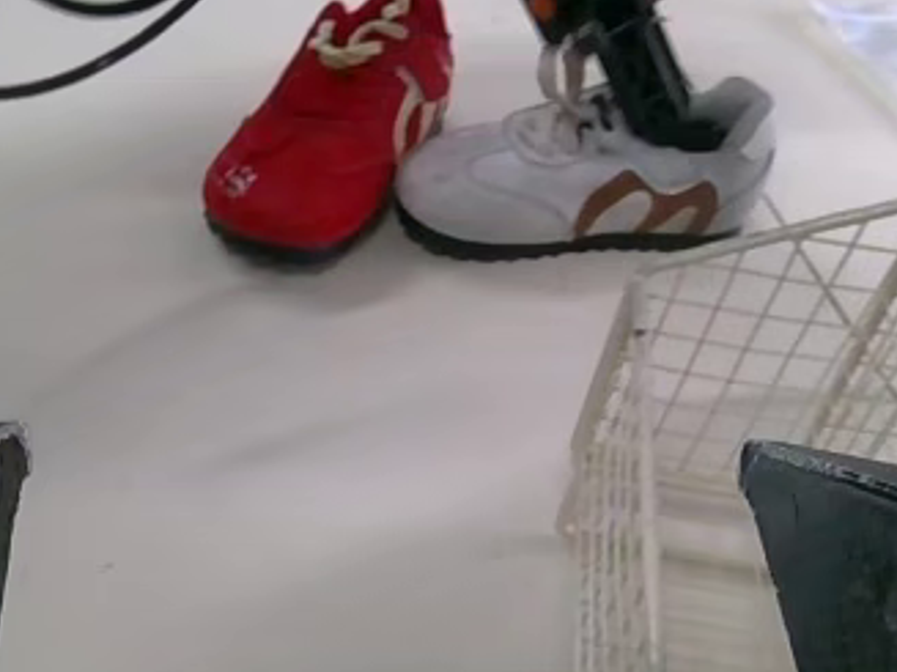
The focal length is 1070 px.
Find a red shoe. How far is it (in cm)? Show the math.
Position in the image: (300, 182)
Edge pixels: (280, 79), (395, 163)
Size in the image = √((395 - 280)² + (163 - 79)²) = 142 px
Actual size ≈ 6.0 cm
Distance from the camera = focal length · actual size / size in the image = 1070 · 6.0 / 142 = 45.2 cm
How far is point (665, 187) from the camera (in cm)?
43.4
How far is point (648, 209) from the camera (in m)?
0.438
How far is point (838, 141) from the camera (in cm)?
51.9
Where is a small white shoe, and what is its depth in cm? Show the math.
Position in the image: (539, 182)
Edge pixels: (399, 189), (771, 159)
Size in the image = √((771 - 399)² + (189 - 159)²) = 373 px
Actual size ≈ 15.7 cm
Distance from the camera = focal length · actual size / size in the image = 1070 · 15.7 / 373 = 45.0 cm
